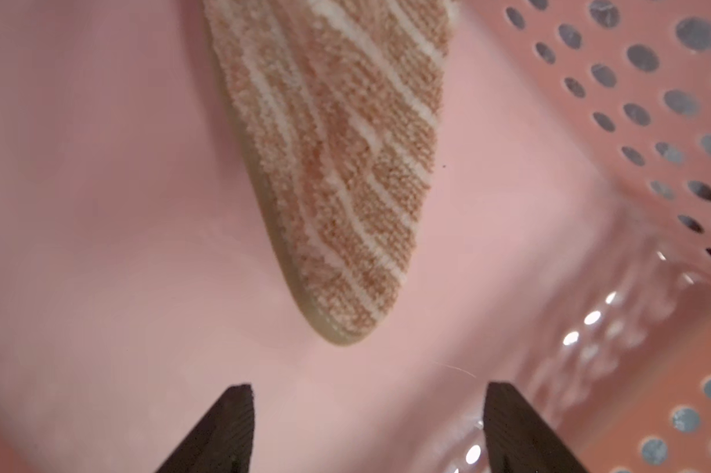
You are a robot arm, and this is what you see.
**Question:** Which direction, left or right, aligns the end effector with the basket located at [658, 86]?
**Answer:** Right.

**Question:** How far forward until the jaws are level with the basket located at [658, 86]? Round it. Say it as you would aloud.
**Answer:** Four centimetres.

